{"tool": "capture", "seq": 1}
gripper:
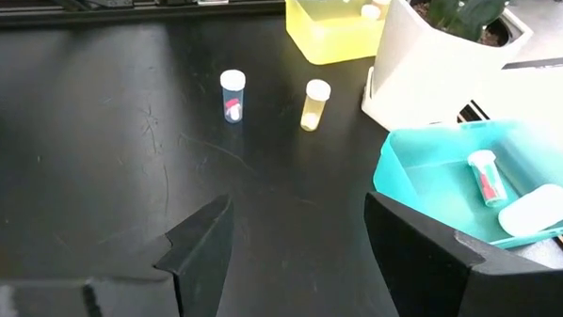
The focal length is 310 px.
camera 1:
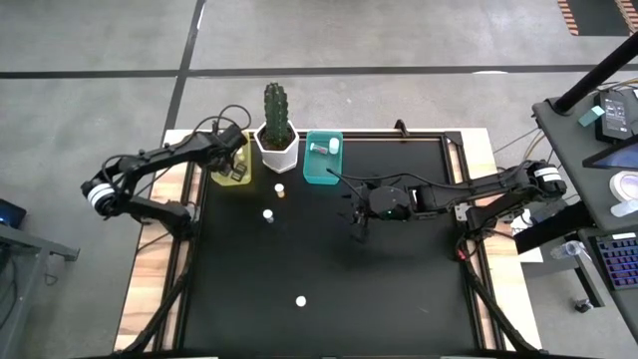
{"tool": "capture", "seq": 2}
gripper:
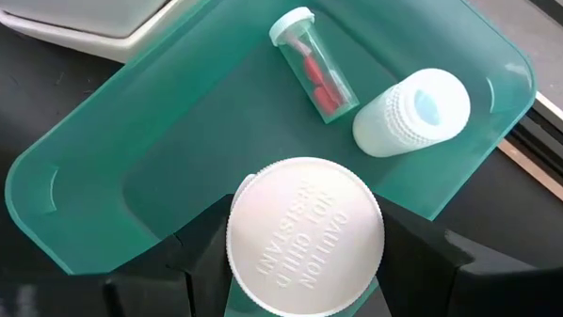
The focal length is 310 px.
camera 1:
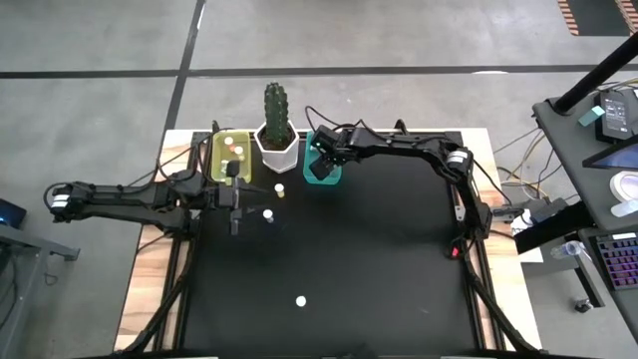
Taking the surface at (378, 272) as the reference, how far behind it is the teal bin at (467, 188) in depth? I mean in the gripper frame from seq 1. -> 2.6 inches.
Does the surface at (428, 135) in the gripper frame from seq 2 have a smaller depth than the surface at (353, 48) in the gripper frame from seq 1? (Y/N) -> Y.
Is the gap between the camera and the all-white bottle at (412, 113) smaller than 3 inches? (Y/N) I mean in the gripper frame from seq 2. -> N.
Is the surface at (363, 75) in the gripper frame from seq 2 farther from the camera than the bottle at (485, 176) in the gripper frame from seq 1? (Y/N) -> N.
